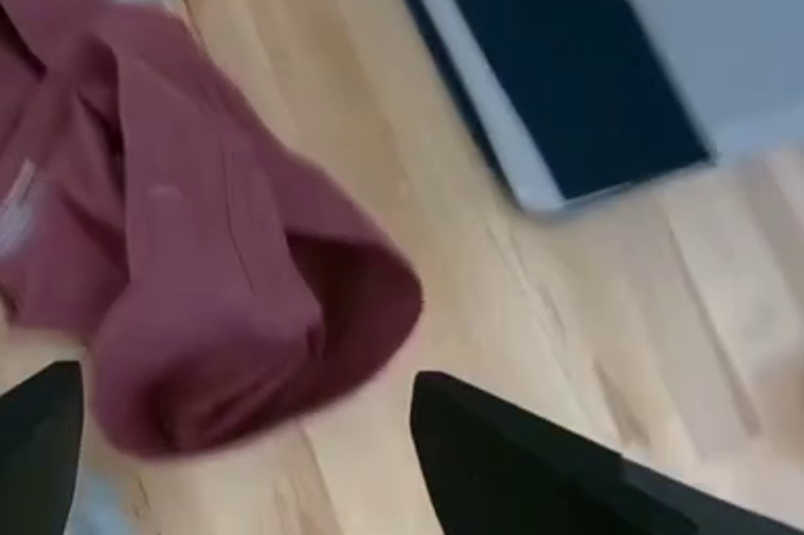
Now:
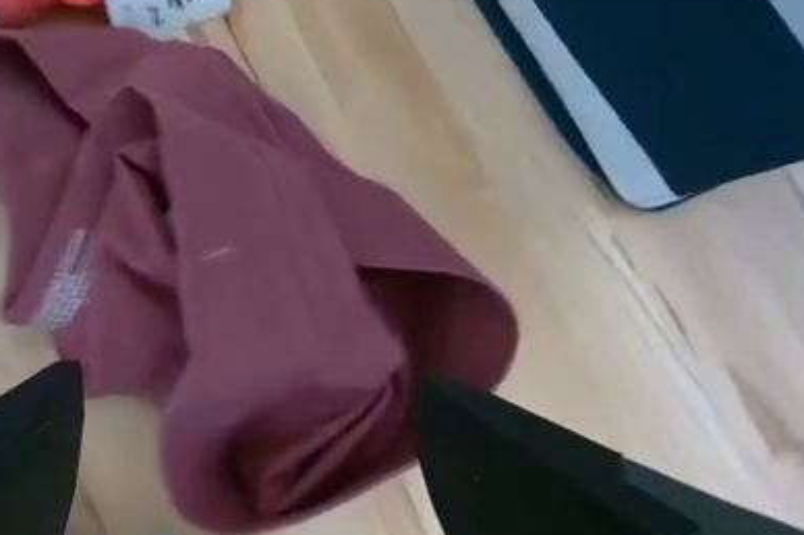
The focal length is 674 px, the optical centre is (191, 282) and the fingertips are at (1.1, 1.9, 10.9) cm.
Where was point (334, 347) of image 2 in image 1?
[262, 301]
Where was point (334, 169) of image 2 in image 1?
[272, 142]
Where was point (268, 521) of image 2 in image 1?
[180, 453]
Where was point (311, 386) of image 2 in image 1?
[238, 336]
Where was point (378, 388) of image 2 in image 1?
[296, 342]
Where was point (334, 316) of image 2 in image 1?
[264, 274]
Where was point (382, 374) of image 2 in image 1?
[301, 329]
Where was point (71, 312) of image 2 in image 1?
[14, 243]
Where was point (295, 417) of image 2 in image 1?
[220, 364]
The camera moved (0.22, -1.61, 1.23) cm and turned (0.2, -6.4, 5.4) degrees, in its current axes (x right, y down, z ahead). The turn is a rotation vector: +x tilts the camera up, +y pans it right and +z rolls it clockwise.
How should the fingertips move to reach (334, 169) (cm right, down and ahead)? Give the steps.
Same point in image 1: (272, 142)
Lens distortion: small
Corrected for the turn = (272, 142) rotated by (-0.2, 6.4, -5.4) degrees = (336, 131)
Shift in y = 131 - 169 = -38 px
Pixels from centre = 131 - 282 = -151 px
Depth = (focal length * move down - pixels from centre * move ahead) / shift = (674 * (-1.61) - (-151) * 1.23) / (-38) = (-1085.14 - (-185.73)) / (-38) = -899.41 / (-38) = 23.7 cm
Right of the camera = (x - centre x) * depth / focal length = (334 - 191) * 23.7 / 674 = 5.0 cm
Down from the camera = (y - centre y) * depth / focal length = (169 - 282) * 23.7 / 674 = -4.0 cm
Offset = (right, down, depth) - fingertips = (5.0, -4.0, 23.7) - (1.1, 1.9, 10.9) = (3.9, -5.9, 12.8) cm
Between the fingers? no
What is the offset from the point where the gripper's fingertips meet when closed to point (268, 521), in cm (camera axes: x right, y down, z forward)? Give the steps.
Same point in image 1: (180, 453)
Lens distortion: small
Corrected for the turn = (180, 453) rotated by (-0.2, 6.4, -5.4) degrees = (272, 453)
Shift in y = 453 - 521 = -68 px
Pixels from centre = 453 - 282 = 171 px
Depth = (focal length * move down - pixels from centre * move ahead) / shift = (674 * (-1.61) - 171 * 1.23) / (-68) = (-1085.14 - 210.33) / (-68) = -1295.47 / (-68) = 19.1 cm
Right of the camera = (x - centre x) * depth / focal length = (268 - 191) * 19.1 / 674 = 2.2 cm
Down from the camera = (y - centre y) * depth / focal length = (521 - 282) * 19.1 / 674 = 6.8 cm
Offset = (right, down, depth) - fingertips = (2.2, 6.8, 19.1) - (1.1, 1.9, 10.9) = (1.1, 4.9, 8.2) cm
Between the fingers? no
